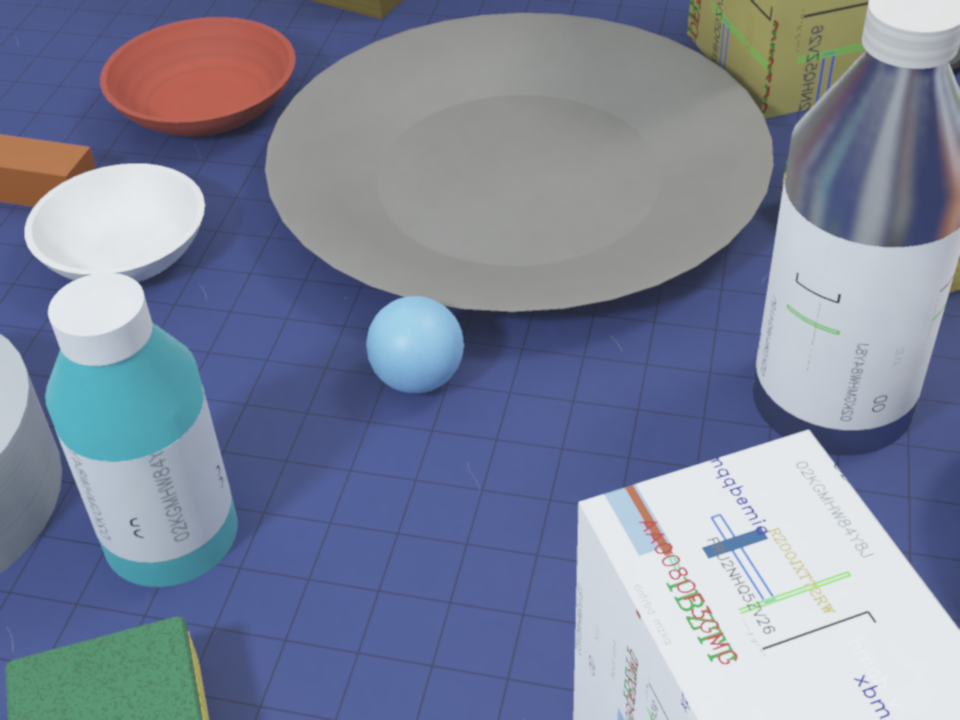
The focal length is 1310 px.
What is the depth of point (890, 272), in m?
0.45
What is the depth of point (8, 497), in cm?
47.7
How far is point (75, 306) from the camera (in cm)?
41.7
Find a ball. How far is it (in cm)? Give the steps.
Pixel: (415, 344)
Opposite edges: (366, 344), (462, 344)
Size in pixels = 462 - 366 = 96 px
Real size ≈ 3.9 cm
Distance = focal length * real size / size in pixels = 1310 * 3.9 / 96 = 53.2 cm
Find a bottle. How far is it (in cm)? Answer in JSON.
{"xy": [866, 237], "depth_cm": 43.9}
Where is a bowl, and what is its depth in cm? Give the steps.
Pixel: (116, 222)
Opposite edges: (27, 223), (200, 223)
Size in pixels = 200 - 27 = 173 px
Real size ≈ 8.1 cm
Distance = focal length * real size / size in pixels = 1310 * 8.1 / 173 = 61.3 cm
